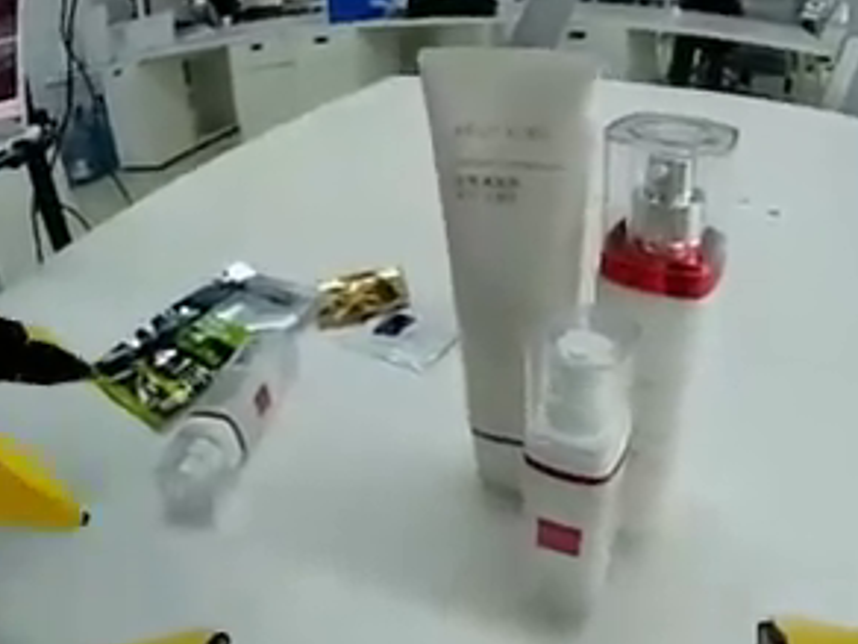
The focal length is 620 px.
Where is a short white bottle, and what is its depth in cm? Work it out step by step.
Pixel: (577, 436)
Edges: (523, 461), (620, 467)
Size in pixels = sqrt((620 - 523)^2 + (467 - 461)^2) = 97 px
Actual size: about 2.9 cm
Distance = focal length * actual size / size in pixels = 620 * 2.9 / 97 = 18.5 cm
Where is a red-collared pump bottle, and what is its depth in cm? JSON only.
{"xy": [662, 251], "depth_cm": 18.7}
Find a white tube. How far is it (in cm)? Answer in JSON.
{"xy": [512, 133], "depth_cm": 19.2}
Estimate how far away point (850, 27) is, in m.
2.337
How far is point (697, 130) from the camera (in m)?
0.176
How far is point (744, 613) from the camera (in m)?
0.223
